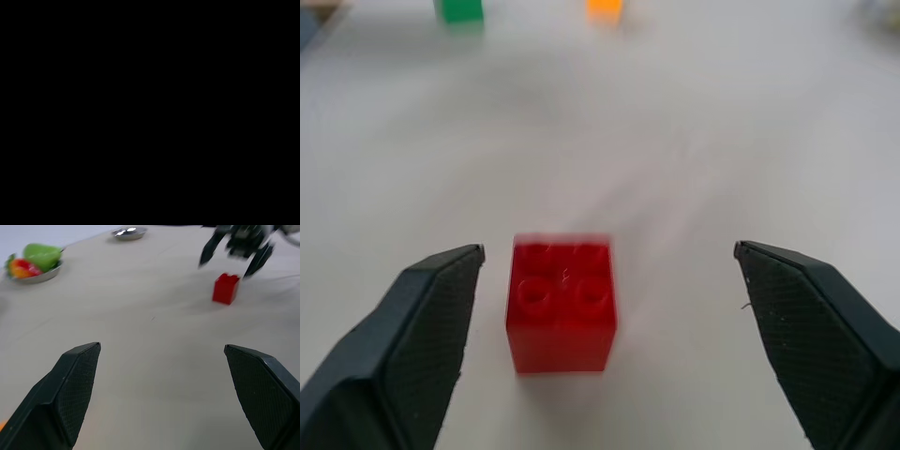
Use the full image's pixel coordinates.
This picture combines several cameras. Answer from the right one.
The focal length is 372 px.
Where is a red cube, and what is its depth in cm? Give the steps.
Location: (562, 301)
Edges: (508, 304), (615, 302)
Span in the image = sqrt((615 - 508)^2 + (304 - 302)^2) = 107 px
Physical span: about 3.1 cm
Distance from the camera = focal length * physical span / span in the image = 372 * 3.1 / 107 = 10.8 cm
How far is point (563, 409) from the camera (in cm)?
12.1
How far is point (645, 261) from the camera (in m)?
0.159
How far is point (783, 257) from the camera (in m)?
0.082
